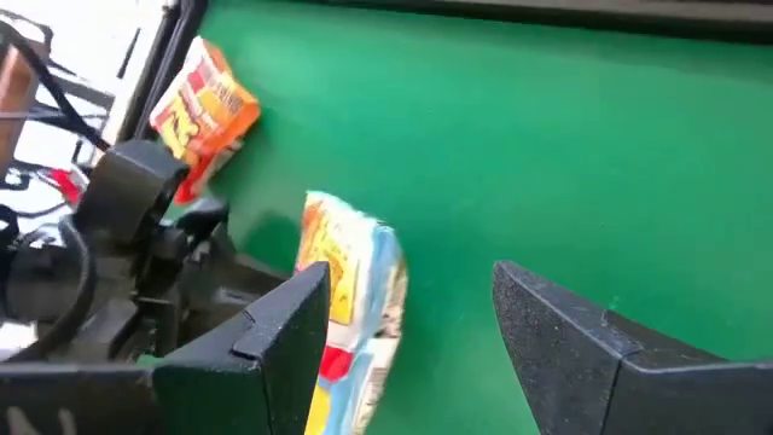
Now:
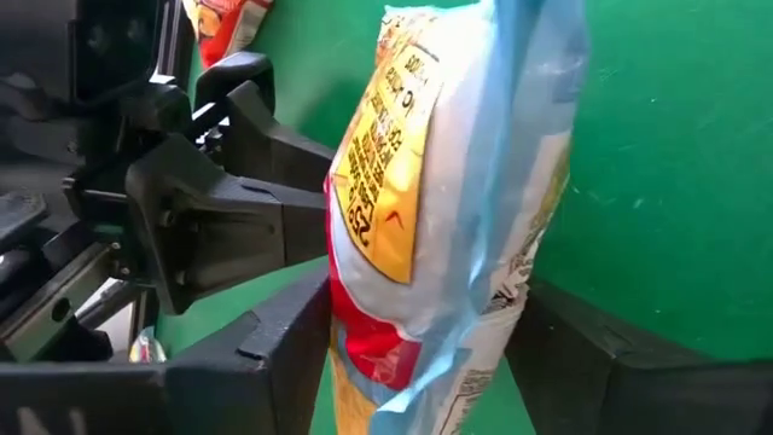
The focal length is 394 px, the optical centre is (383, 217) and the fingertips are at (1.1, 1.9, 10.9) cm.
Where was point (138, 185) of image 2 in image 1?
[176, 293]
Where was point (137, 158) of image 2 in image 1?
[172, 279]
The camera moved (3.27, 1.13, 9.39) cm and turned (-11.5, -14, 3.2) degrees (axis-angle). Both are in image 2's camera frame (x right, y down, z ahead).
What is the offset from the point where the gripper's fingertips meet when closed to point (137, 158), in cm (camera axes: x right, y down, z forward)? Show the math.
Same point in image 1: (172, 279)
Lens distortion: small
Without the rotation = (172, 279) rotated by (11.5, 14, -3.2) degrees = (287, 205)
Shift in x = 287 - 137 = 150 px
Pixels from centre = 287 - 383 = -96 px
Depth = (focal length × move right - pixels from centre × move ahead) / shift = (394 × 3.27 - (-96) × 9.39) / 150 = (1288.38 - (-901.44)) / 150 = 2189.82 / 150 = 14.6 cm
Right of the camera = (x - centre x) × depth / focal length = (137 - 383) × 14.6 / 394 = -9.1 cm
Down from the camera = (y - centre y) × depth / focal length = (158 - 217) × 14.6 / 394 = -2.2 cm
Offset = (right, down, depth) - fingertips = (-9.1, -2.2, 14.6) - (1.1, 1.9, 10.9) = (-10.2, -4.1, 3.7) cm
Would the fingertips close on that exact spot? no
